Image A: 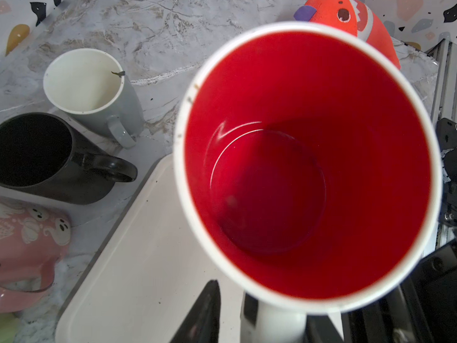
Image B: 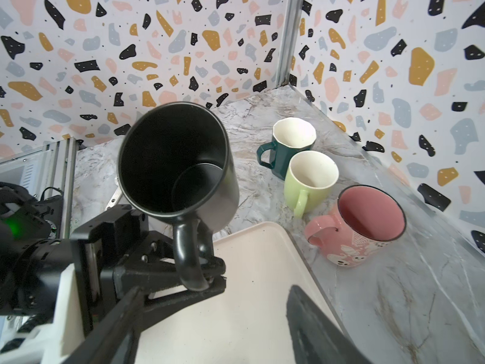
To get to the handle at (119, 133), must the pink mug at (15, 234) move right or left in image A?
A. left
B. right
B.
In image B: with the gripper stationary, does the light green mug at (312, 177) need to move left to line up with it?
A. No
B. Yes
B.
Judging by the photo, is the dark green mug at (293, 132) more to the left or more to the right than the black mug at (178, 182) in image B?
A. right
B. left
A.
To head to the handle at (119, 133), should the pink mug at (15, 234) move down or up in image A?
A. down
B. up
B.
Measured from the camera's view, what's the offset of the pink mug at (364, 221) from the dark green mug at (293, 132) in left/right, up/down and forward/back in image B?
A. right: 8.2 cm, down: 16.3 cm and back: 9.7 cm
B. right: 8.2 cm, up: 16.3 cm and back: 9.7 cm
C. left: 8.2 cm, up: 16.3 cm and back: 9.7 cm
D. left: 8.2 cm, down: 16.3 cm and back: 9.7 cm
A.
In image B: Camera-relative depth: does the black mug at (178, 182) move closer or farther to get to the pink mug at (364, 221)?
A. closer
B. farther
B.
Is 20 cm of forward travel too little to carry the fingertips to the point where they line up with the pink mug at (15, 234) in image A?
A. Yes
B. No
B.
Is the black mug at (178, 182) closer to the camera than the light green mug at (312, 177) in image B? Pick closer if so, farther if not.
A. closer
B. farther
A.
